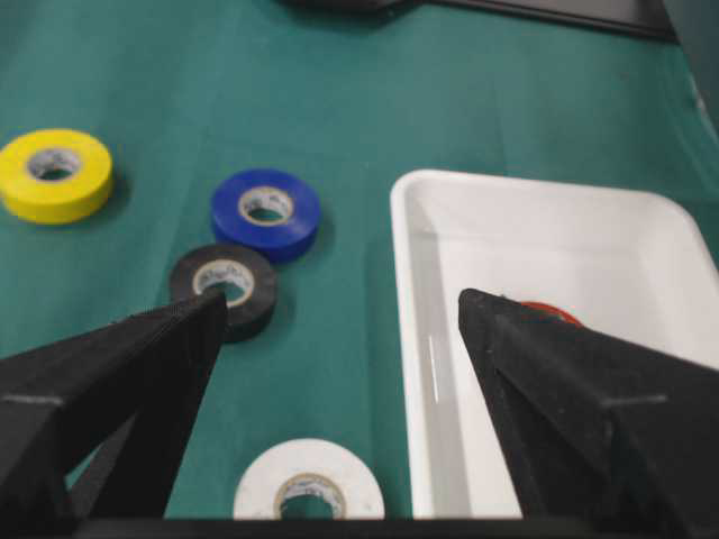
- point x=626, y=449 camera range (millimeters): 81
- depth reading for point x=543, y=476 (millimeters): 119
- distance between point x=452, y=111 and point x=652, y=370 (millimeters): 555
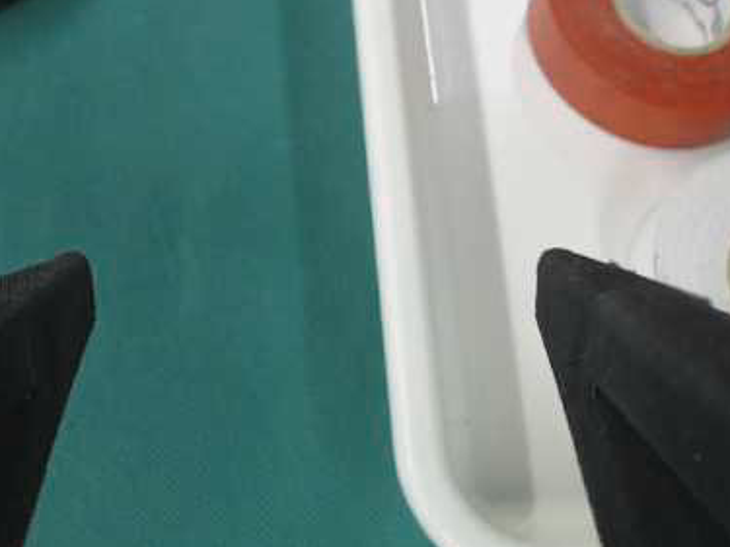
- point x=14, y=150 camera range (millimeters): 311
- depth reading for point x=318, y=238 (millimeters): 316
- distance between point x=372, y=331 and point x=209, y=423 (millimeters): 46
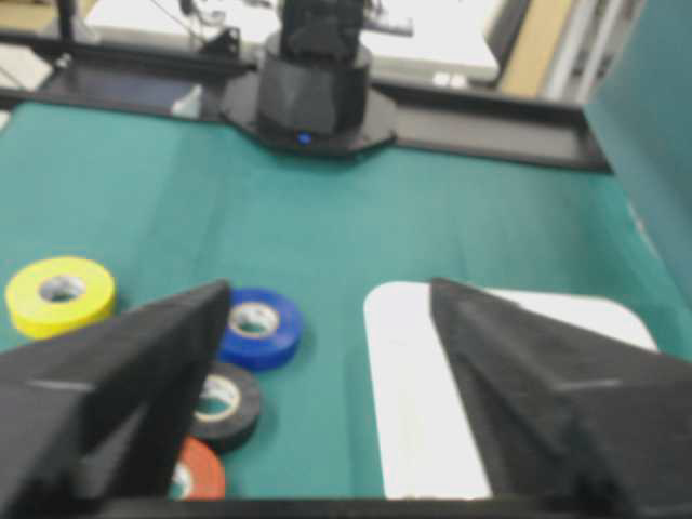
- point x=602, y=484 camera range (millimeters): 81
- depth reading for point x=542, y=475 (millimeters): 117
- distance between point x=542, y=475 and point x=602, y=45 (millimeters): 2736
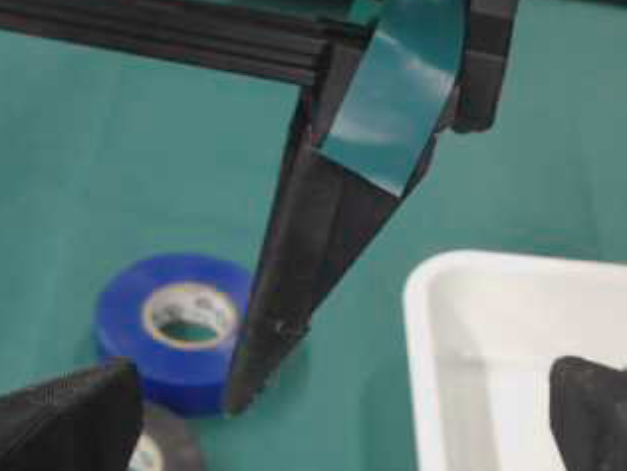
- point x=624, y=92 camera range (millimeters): 722
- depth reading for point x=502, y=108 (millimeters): 691
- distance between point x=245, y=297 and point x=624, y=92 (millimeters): 304
